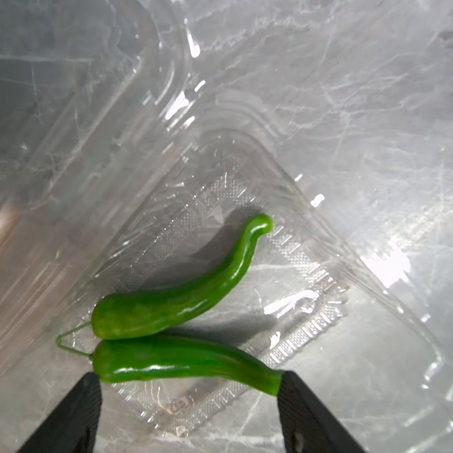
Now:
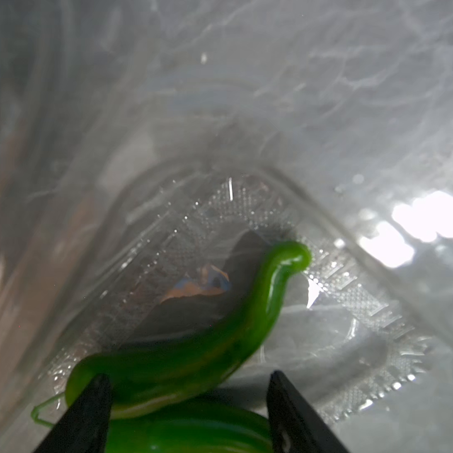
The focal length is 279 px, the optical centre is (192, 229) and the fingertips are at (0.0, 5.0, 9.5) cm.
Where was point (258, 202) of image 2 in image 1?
[242, 190]
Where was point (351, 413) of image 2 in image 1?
[297, 351]
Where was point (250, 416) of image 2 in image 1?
[226, 346]
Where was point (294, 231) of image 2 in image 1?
[263, 211]
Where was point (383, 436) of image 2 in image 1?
[320, 372]
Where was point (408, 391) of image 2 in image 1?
[333, 333]
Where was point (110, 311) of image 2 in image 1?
[130, 264]
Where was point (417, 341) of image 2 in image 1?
[338, 292]
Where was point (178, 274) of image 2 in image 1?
[184, 237]
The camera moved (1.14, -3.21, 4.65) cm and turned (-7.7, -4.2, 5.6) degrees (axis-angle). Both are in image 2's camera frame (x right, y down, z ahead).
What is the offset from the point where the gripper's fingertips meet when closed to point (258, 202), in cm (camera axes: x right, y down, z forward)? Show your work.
In image 1: (242, 190)
Lens distortion: small
Without the rotation = (242, 190) rotated by (7.7, 4.2, -5.6) degrees = (259, 144)
Disparity in y = 144 − 202 = -58 px
Pixels from centre = 144 − 229 = -85 px
Depth = (focal length × move down − pixels from centre × move ahead) / disparity = (279 × (-3.21) − (-85) × 4.65) / (-58) = (-895.59 − (-395.25)) / (-58) = -500.34 / (-58) = 8.6 cm
Right of the camera = (x − centre x) × depth / focal length = (258 − 192) × 8.6 / 279 = 2.0 cm
Down from the camera = (y − centre y) × depth / focal length = (202 − 229) × 8.6 / 279 = -0.8 cm
Offset = (right, down, depth) − fingertips = (2.0, -0.8, 8.6) − (0.0, 5.0, 9.5) = (2.0, -5.8, -0.9) cm
If I closed now, would that point be between the fingertips? no
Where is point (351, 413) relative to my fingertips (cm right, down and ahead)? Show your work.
In image 1: (297, 351)
Lens distortion: small
Without the rotation = (297, 351) rotated by (7.7, 4.2, -5.6) degrees = (325, 300)
Disparity in y = 300 − 413 = -113 px
Pixels from centre = 300 − 229 = 71 px
Depth = (focal length × move down − pixels from centre × move ahead) / disparity = (279 × (-3.21) − 71 × 4.65) / (-113) = (-895.59 − 330.15) / (-113) = -1225.74 / (-113) = 10.8 cm
Right of the camera ≈ 6.2 cm
Down from the camera ≈ 6.6 cm
Offset = (right, down, depth) − fingertips = (6.2, 6.6, 10.8) − (0.0, 5.0, 9.5) = (6.2, 1.6, 1.3) cm
If I closed now, would that point be between the fingertips? no
